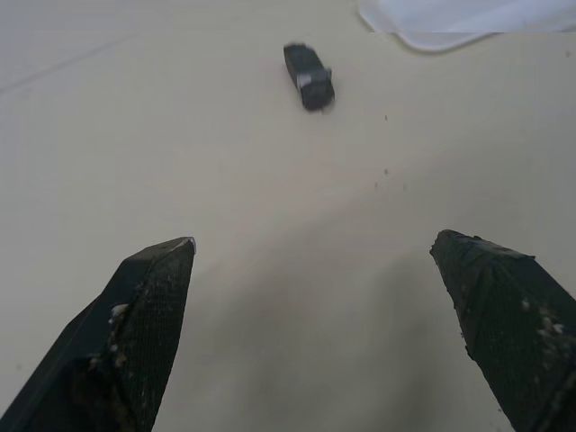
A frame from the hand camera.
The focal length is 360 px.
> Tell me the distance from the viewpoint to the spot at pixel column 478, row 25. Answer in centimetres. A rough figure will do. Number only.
18
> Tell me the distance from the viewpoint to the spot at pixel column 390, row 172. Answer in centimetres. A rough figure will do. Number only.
15
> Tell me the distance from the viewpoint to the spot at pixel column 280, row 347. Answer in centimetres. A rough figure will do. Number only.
11
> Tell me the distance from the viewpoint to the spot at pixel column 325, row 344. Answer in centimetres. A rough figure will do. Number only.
11
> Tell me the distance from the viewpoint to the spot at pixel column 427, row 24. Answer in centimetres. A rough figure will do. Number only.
19
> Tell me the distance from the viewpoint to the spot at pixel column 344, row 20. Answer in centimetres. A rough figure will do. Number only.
20
